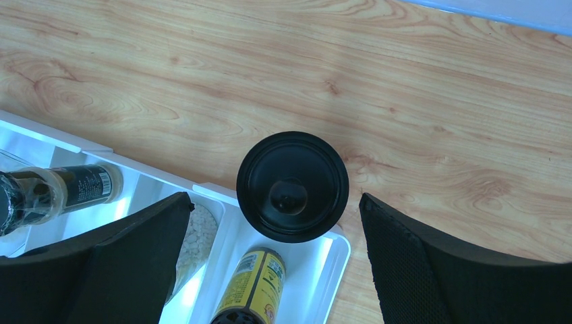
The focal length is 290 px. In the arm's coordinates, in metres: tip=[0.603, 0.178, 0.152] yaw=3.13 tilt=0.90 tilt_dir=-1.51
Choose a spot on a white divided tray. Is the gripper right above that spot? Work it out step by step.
White divided tray: at (52, 154)
Spot straight below the gripper: (273, 197)
Error right in the image ~ -0.230 m
Error up in the image ~ 0.027 m
Image right, in the arm's axes = (cos(yaw), sin(yaw)) = (cos(3.13), sin(3.13)) = (-1.000, 0.012)
Image up, in the arm's axes = (-sin(yaw), cos(yaw)) = (-0.012, -1.000)
Move = error right * image right + error up * image up = -0.230 * (-1.000, 0.012) + 0.027 * (-0.012, -1.000) = (0.230, -0.030) m
Target = tip + move = (0.603, 0.178) + (0.230, -0.030) = (0.833, 0.148) m
Length of the move = sqrt(0.230**2 + (-0.030)**2) = 0.232 m
Lined up (within 0.02 m)? 0.232 >= 0.02, so no
